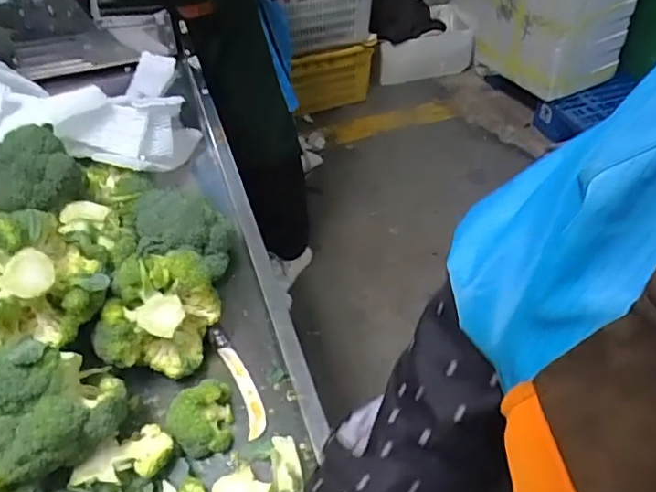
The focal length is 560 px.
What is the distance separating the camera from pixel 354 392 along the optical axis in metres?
1.782

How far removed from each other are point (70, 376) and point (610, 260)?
1.568 ft

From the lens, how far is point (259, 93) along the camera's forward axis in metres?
1.383

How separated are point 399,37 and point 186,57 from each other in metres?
1.727

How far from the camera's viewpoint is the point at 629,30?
2.301m

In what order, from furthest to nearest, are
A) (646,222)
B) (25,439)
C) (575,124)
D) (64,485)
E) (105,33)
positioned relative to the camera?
(575,124), (105,33), (64,485), (25,439), (646,222)

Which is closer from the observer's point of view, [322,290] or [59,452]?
[59,452]

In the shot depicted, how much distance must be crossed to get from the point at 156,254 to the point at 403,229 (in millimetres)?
1520

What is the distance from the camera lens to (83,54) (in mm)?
1227

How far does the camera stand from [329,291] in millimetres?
1837

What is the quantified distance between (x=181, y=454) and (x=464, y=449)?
1.057 ft

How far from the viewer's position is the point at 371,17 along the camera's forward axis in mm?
2450

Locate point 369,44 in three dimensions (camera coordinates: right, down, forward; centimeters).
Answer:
(19.3, -93.6, 254.6)

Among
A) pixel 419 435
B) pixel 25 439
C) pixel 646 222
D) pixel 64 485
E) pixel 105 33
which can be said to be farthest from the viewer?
pixel 105 33

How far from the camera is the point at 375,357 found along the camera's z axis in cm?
182.4

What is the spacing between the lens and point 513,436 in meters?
0.270

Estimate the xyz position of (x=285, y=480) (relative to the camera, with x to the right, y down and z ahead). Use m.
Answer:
(-0.037, 0.205, 0.504)

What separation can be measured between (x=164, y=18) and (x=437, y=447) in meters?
1.091

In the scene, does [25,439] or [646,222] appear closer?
[646,222]

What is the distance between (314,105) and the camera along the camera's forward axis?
8.441ft

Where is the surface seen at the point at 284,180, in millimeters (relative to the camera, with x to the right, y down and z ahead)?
(-131, -199, 1681)

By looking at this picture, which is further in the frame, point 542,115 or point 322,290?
point 542,115

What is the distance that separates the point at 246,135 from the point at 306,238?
518 mm
